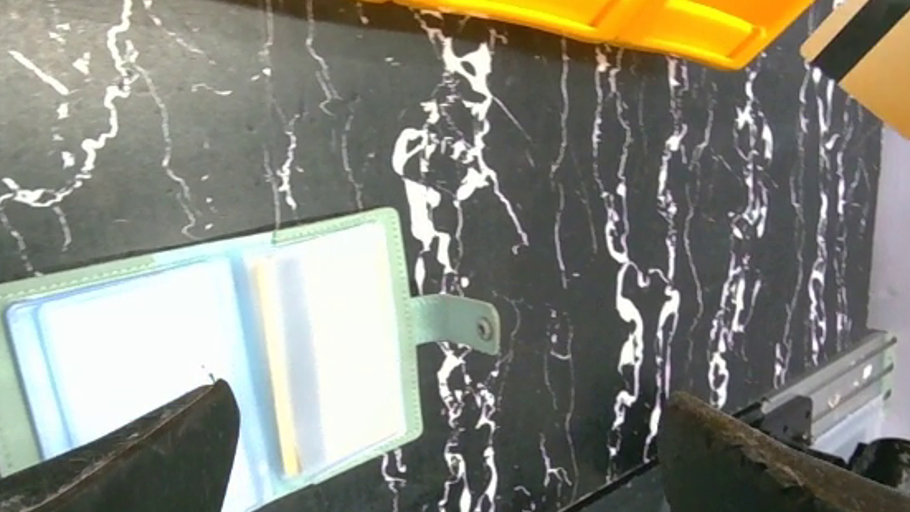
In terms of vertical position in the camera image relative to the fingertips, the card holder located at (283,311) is further up.
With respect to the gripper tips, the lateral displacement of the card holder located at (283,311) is 6 cm left.
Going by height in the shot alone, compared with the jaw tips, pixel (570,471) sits lower.
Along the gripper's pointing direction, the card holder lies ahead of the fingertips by 9 cm.
